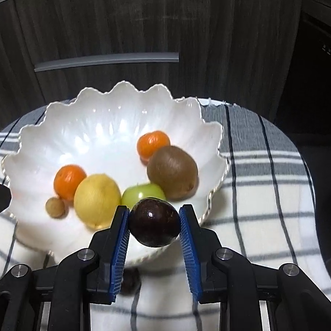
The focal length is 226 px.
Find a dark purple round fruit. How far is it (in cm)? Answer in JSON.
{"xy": [154, 223], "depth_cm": 10.4}
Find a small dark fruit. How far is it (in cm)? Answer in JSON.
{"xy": [130, 281], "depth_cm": 19.5}
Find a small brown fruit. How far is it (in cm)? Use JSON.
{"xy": [56, 207], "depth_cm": 24.9}
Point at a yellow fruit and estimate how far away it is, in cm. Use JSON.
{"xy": [98, 201], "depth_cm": 22.1}
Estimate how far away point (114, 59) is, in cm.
75.3
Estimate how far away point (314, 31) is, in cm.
44.5
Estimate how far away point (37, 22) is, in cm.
64.3
